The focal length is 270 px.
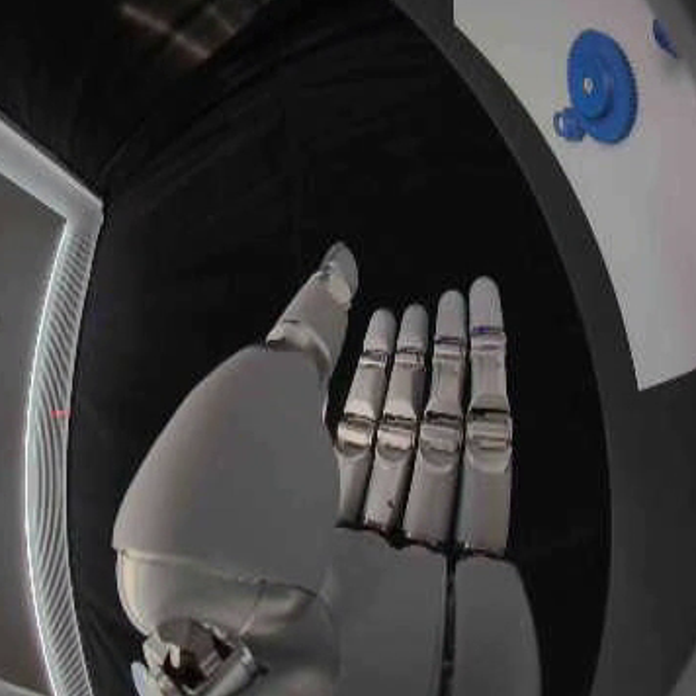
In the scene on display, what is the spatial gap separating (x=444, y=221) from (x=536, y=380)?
0.35m

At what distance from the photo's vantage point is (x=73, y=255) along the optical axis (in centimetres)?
91.5

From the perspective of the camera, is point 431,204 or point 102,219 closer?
point 431,204

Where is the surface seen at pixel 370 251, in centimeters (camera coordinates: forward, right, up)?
(62.2, 5.6, 18.5)

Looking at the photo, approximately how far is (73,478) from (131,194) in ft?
4.00

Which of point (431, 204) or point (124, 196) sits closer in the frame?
point (431, 204)

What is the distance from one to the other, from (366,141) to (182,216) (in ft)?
2.29

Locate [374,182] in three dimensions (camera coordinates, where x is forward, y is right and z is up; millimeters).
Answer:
(660, 78, 351)

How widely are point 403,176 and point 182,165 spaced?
943mm

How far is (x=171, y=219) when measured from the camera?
2.796ft

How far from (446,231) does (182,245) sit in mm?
845

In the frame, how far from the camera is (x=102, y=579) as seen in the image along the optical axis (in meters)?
0.59

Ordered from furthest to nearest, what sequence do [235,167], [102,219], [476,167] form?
[102,219] → [235,167] → [476,167]

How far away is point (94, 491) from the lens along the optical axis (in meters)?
0.69

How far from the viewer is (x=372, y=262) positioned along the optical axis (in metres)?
0.61

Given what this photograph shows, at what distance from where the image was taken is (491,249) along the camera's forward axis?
55.5 centimetres

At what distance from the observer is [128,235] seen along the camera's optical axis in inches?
36.87

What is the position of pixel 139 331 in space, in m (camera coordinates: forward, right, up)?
(0.773, -0.758, 0.063)

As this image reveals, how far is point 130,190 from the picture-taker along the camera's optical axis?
3.401ft

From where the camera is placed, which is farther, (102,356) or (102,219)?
(102,219)

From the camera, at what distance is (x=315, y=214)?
681 mm

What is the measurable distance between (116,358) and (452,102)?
1.39 metres

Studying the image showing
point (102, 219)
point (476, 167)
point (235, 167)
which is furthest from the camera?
point (102, 219)
